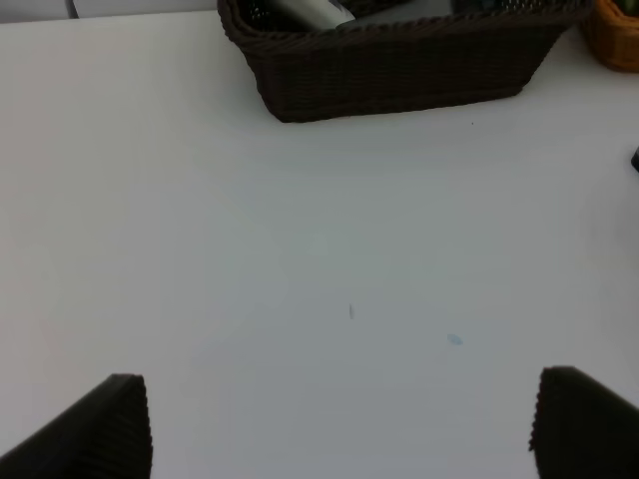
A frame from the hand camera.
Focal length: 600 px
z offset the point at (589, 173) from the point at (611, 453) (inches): 17
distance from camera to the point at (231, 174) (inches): 20
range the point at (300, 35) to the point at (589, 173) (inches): 11
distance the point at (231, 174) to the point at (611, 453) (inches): 17
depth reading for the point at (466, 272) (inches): 18
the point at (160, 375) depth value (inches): 16
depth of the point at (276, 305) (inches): 17
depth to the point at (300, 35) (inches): 18
